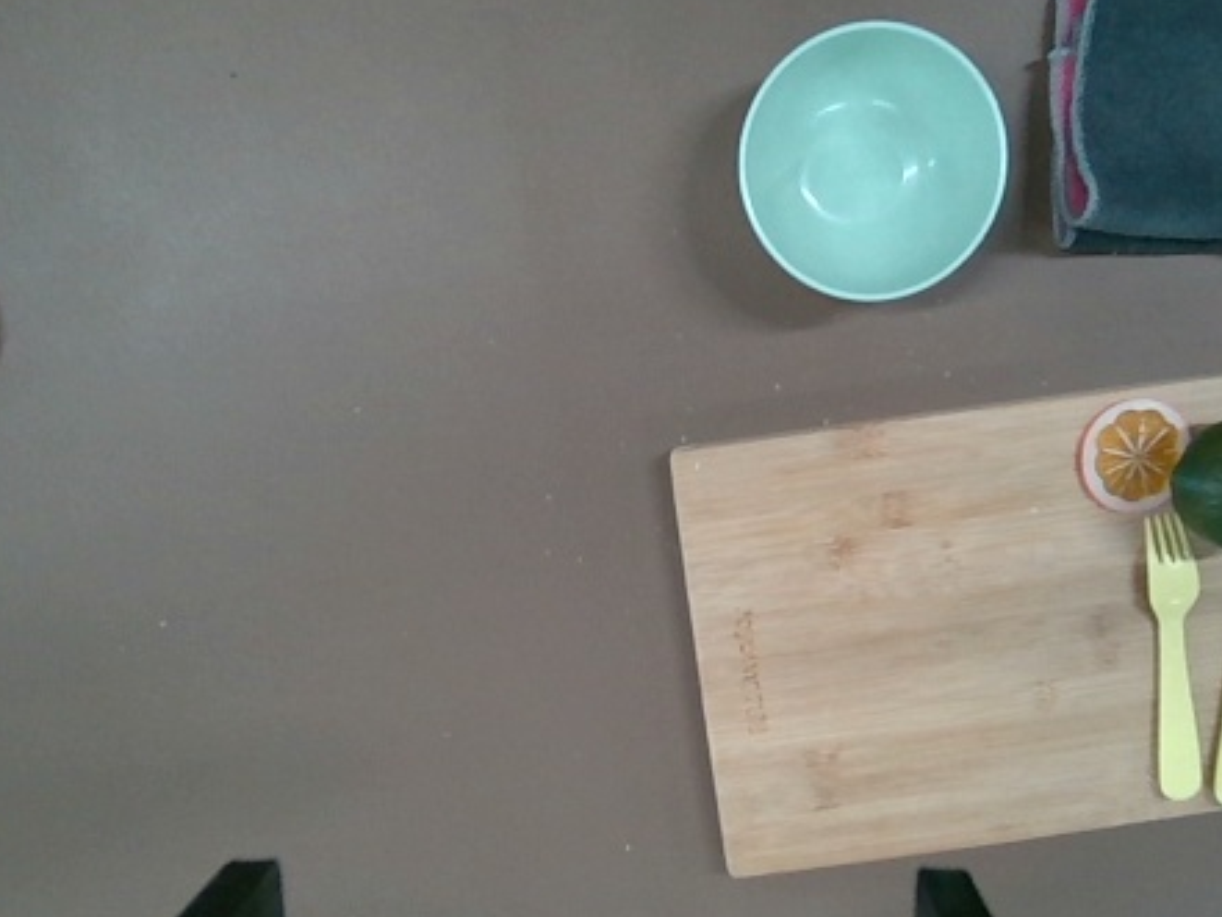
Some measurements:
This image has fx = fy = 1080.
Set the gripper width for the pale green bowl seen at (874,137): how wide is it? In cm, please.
11.9cm.

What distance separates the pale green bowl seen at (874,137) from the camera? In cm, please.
51.0cm.

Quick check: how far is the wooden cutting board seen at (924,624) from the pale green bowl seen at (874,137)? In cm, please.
24.5cm.

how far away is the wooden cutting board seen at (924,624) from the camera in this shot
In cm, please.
55.8cm.

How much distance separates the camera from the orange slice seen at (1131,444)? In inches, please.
21.2in.

